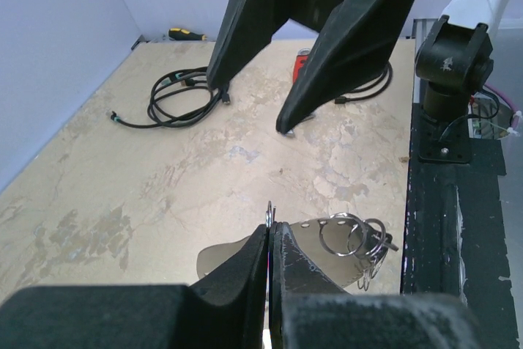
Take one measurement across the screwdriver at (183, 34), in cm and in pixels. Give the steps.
True size: about 8.3 cm
Edges: (168, 34), (198, 34)
Apparent size = 198 - 168 = 30 px
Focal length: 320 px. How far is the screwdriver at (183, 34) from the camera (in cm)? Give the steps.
Distance from the camera = focal length * true size / apparent size = 320 * 8.3 / 30 = 88.5 cm
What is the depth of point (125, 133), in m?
0.622
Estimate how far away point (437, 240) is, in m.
0.385
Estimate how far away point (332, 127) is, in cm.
53.5
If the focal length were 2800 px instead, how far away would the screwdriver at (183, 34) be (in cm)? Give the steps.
Distance from the camera = focal length * true size / apparent size = 2800 * 8.3 / 30 = 774.7 cm
